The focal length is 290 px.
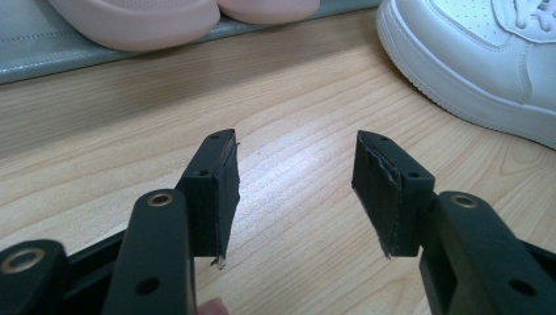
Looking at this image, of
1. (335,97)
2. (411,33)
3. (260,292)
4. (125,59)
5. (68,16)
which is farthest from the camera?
(411,33)

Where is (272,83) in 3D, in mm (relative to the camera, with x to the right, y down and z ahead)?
(-4, -53, 204)

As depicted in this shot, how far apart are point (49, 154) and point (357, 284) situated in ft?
0.545

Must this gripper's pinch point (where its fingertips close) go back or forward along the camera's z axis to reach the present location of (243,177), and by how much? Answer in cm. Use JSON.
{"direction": "forward", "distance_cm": 5.2}

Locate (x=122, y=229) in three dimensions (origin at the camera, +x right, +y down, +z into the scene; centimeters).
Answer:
(-7.1, 3.3, 12.9)

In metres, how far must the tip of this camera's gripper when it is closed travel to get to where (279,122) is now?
0.081

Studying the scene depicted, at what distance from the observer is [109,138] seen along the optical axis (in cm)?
14.9

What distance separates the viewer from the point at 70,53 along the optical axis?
160 millimetres

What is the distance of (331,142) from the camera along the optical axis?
19.1 centimetres

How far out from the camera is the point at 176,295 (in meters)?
0.049

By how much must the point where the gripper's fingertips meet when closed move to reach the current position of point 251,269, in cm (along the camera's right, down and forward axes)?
(-1.8, 5.8, 2.8)

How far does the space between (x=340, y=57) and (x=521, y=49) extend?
131 millimetres

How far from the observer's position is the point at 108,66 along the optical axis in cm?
17.1

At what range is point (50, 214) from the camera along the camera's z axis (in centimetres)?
12.4

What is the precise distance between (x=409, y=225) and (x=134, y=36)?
15.9 cm

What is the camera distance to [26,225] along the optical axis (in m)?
0.119

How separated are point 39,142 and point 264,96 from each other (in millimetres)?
126

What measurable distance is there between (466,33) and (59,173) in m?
0.282

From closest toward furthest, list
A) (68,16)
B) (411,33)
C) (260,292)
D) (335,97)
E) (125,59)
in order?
1. (260,292)
2. (68,16)
3. (125,59)
4. (335,97)
5. (411,33)

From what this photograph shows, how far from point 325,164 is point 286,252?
0.062 m

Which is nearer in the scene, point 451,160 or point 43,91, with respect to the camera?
point 43,91

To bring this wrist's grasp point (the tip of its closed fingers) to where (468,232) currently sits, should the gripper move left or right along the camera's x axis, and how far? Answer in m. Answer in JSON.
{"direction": "right", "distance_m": 0.036}

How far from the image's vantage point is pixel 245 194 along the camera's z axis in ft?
0.507

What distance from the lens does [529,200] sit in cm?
21.9

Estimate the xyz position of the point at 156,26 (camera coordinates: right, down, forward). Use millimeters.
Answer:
(-66, -71, 153)

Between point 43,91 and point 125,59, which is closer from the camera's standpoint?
point 43,91

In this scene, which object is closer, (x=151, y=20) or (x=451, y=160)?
(x=151, y=20)
